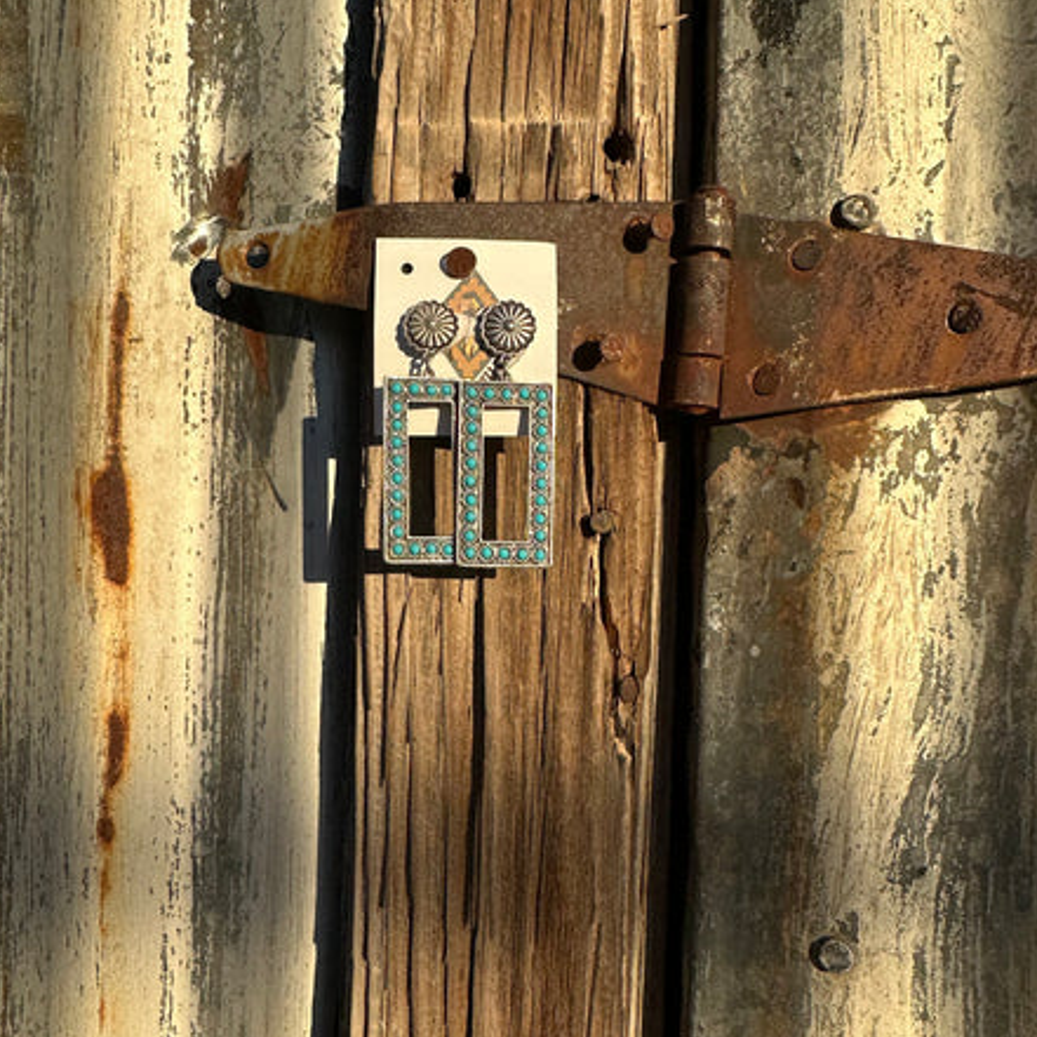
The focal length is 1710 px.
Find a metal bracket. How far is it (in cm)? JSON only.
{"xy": [584, 271], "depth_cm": 49.1}
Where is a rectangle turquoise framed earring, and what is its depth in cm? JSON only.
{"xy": [398, 471], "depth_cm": 48.6}
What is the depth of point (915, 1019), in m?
0.497
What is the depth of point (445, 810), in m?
0.502
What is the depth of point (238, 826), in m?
0.518
